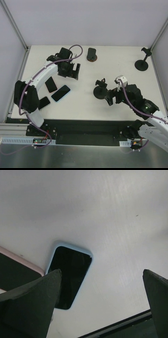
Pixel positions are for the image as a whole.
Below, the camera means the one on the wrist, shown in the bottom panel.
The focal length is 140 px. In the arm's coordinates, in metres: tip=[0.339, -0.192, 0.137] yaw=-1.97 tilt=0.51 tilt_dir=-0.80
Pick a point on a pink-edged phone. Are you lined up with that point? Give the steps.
Pink-edged phone: pixel (11, 269)
Spot straight below the gripper: (89, 239)
Offset right in the picture ≈ -0.144 m
Offset up in the picture ≈ -0.047 m
Picture right, in the arm's axes = (cos(yaw), sin(yaw)) = (cos(-1.97), sin(-1.97)) = (-0.389, -0.921)
Picture up, in the arm's axes = (-sin(yaw), cos(yaw)) = (0.921, -0.389)
Move = offset right * picture right + offset up * picture up = -0.144 * (-0.389, -0.921) + (-0.047) * (0.921, -0.389) = (0.013, 0.151) m
Goal = tip + move = (0.339, -0.192) + (0.013, 0.151) = (0.352, -0.041) m
Distance to move = sqrt(0.013^2 + 0.151^2) = 0.152 m
Lined up (within 0.02 m)? 0.152 >= 0.02, so no
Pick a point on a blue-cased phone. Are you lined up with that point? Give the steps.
Blue-cased phone: pixel (71, 271)
Spot straight below the gripper: (89, 239)
Offset right in the picture ≈ -0.039 m
Offset up in the picture ≈ -0.063 m
Picture right, in the arm's axes = (cos(yaw), sin(yaw)) = (cos(-1.97), sin(-1.97)) = (-0.389, -0.921)
Picture up, in the arm's axes = (-sin(yaw), cos(yaw)) = (0.921, -0.389)
Move = offset right * picture right + offset up * picture up = -0.039 * (-0.389, -0.921) + (-0.063) * (0.921, -0.389) = (-0.043, 0.060) m
Goal = tip + move = (0.339, -0.192) + (-0.043, 0.060) = (0.296, -0.132) m
Distance to move = sqrt((-0.043)^2 + 0.060^2) = 0.074 m
Lined up (within 0.02 m)? 0.074 >= 0.02, so no
